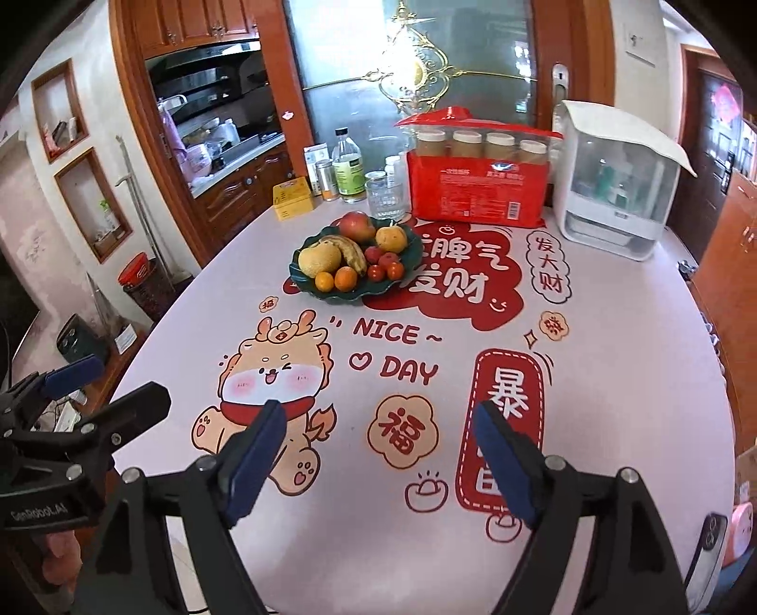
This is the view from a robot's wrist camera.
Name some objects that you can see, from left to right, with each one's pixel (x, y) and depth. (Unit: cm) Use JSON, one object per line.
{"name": "yellow box", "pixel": [292, 198], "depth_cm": 67.8}
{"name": "yellow pear", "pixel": [315, 259], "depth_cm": 46.1}
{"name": "orange tangerine", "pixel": [324, 282], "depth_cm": 45.4}
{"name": "orange tangerine", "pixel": [346, 278], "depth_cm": 44.9}
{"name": "green labeled bottle", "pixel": [347, 157], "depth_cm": 62.2}
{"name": "yellow banana", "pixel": [351, 253], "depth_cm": 48.2}
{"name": "red apple", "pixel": [356, 226], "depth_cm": 51.4}
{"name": "red apple", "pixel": [373, 254], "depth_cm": 48.3}
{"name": "red tomato", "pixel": [376, 273], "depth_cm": 46.5}
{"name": "clear drinking glass", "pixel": [385, 201], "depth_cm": 58.0}
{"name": "yellow pear", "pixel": [393, 239], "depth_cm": 48.3}
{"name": "red tomato", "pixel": [395, 271], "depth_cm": 45.3}
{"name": "dark green plate", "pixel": [411, 258], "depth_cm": 48.8}
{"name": "red paper cup package", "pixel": [462, 167], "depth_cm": 47.4}

